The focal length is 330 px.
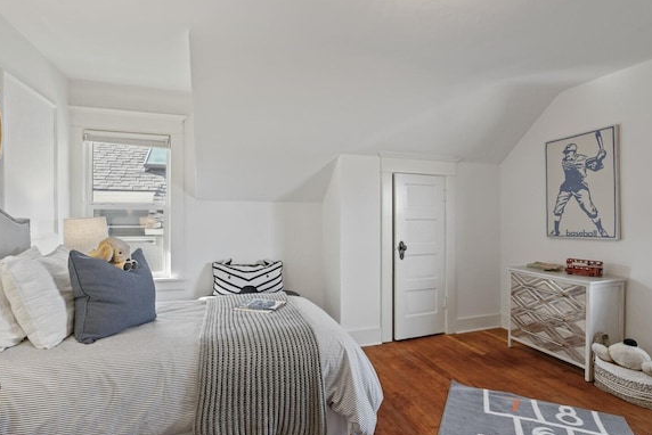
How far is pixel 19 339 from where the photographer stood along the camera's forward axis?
1.48 metres

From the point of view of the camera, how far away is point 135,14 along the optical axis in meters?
1.93

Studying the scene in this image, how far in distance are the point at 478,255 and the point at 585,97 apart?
5.78ft

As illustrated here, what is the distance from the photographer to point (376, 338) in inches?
128

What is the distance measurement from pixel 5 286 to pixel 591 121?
416 centimetres

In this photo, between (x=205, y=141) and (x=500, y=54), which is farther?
(x=205, y=141)

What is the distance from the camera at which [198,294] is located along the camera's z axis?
3.36 metres

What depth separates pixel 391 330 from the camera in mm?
3322

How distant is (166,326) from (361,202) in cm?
202

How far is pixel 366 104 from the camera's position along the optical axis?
2.72 metres

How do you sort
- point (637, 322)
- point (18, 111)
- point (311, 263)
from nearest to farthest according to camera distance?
point (18, 111) < point (637, 322) < point (311, 263)

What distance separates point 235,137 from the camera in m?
2.78

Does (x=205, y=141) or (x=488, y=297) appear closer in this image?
(x=205, y=141)

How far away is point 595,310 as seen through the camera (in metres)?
2.52

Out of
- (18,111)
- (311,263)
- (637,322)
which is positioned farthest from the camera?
(311,263)

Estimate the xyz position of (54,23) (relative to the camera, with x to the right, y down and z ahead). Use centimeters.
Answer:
(-171, -122, 207)

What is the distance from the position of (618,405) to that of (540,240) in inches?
61.5

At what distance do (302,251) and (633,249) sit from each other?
113 inches

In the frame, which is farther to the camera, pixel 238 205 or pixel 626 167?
pixel 238 205

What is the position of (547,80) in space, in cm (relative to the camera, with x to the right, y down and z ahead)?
(188, -117, 285)

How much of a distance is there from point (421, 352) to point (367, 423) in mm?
1638

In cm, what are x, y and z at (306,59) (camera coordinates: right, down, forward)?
(-14, -108, 227)

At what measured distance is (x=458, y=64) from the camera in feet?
7.94
